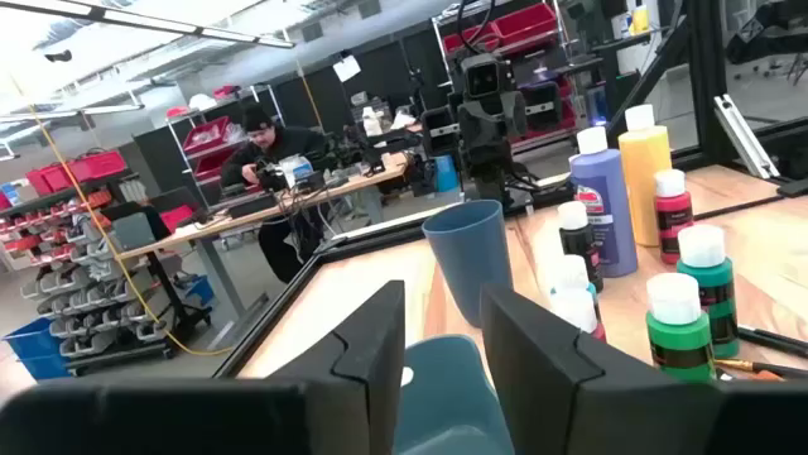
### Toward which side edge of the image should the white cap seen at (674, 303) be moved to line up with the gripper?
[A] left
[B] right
A

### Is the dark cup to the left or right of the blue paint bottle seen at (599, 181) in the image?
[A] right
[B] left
B

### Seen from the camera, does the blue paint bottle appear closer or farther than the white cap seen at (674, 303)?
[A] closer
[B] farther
B

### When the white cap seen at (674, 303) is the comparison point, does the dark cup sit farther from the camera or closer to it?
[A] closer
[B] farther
B

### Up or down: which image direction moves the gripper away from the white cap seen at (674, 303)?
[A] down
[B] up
B

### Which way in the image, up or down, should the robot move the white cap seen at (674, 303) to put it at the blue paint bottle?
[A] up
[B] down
A

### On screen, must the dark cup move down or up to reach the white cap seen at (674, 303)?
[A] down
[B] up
A

